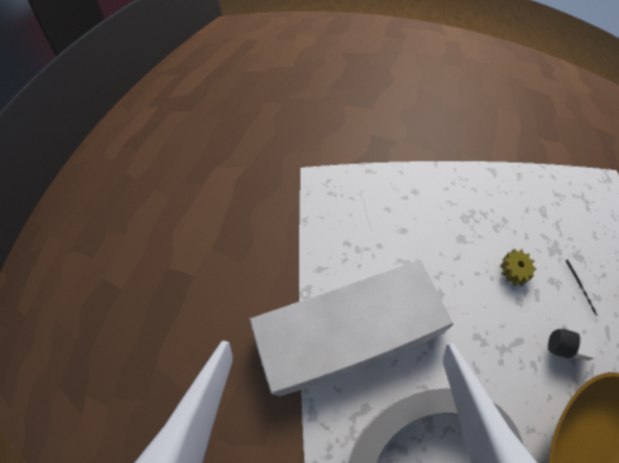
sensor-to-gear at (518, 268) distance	19.3 cm.
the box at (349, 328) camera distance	17.5 cm.
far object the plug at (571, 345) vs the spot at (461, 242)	The spot at (461, 242).
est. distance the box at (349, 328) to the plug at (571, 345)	15.2 cm.
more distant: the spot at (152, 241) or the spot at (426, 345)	The spot at (152, 241).
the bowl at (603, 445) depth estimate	11.5 cm.
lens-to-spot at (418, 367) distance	17.9 cm.
